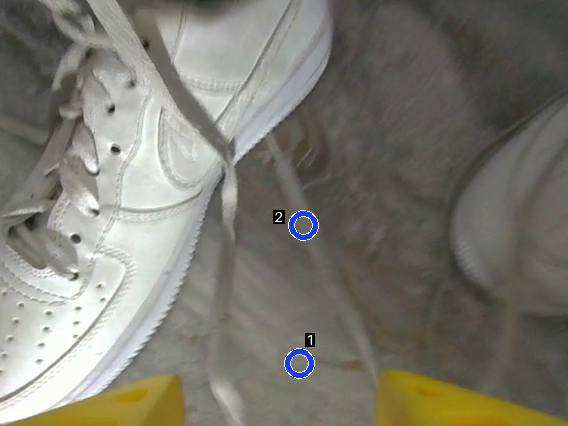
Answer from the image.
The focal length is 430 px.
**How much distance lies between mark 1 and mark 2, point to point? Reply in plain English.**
~73 mm

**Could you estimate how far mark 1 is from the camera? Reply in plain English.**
Somewhere near 215 mm.

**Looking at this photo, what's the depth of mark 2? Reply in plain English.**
That's 238 mm.

